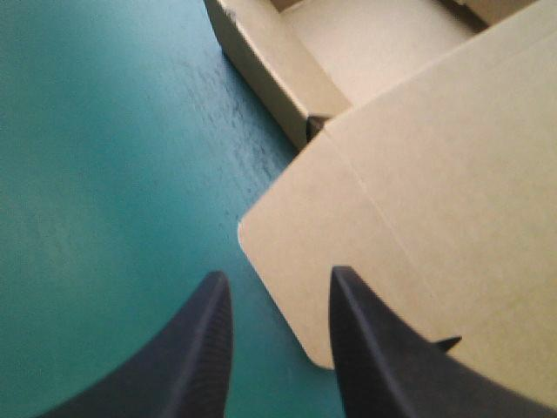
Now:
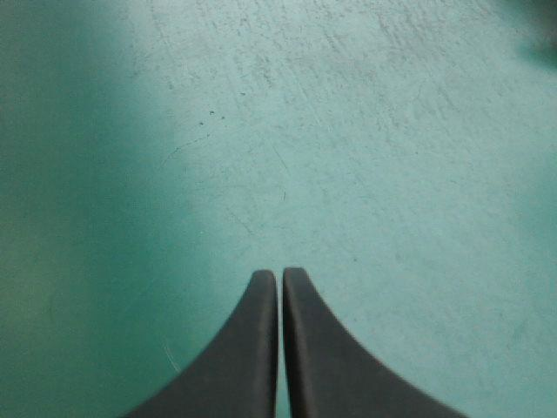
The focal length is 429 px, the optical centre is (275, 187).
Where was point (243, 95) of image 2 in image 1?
[248, 190]
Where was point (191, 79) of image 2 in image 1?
[202, 180]
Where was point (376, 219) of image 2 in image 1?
hidden
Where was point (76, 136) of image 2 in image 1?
[122, 254]
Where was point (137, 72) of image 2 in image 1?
[156, 180]
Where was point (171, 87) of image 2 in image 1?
[187, 191]
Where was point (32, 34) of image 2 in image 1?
[55, 151]
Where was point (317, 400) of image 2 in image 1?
on the gripper
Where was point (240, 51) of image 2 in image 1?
[238, 142]
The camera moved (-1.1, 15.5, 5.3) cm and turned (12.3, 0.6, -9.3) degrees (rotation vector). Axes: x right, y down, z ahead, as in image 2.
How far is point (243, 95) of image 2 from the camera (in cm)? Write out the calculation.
Same point in image 1: (248, 190)
Lens distortion: small
Without the rotation = (248, 190) rotated by (-12.3, -0.6, 9.3) degrees = (235, 278)
Parallax in y = 278 - 95 = 183 px
Pixels from centre = 278 - 187 = 91 px
Depth = (focal length × move down - pixels from centre × move ahead) / parallax = (429 × 15.5 - 91 × 5.3) / 183 = (6649.5 - 482.3) / 183 = 6167.2 / 183 = 33.7 cm
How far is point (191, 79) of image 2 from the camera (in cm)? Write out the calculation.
Same point in image 1: (202, 180)
Lens distortion: small
Without the rotation = (202, 180) rotated by (-12.3, -0.6, 9.3) degrees = (191, 260)
Parallax in y = 260 - 79 = 181 px
Pixels from centre = 260 - 187 = 73 px
Depth = (focal length × move down - pixels from centre × move ahead) / parallax = (429 × 15.5 - 73 × 5.3) / 181 = (6649.5 - 386.9) / 181 = 6262.6 / 181 = 34.6 cm
